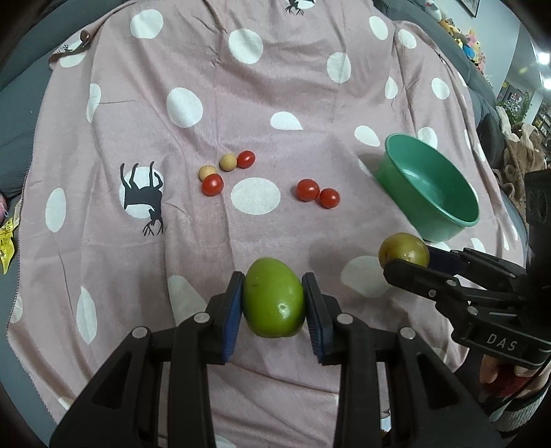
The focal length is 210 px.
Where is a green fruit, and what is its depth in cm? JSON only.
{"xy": [273, 298], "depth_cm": 9.3}
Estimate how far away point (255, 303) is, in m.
0.09
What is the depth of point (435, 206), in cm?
20.5
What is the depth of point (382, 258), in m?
0.14
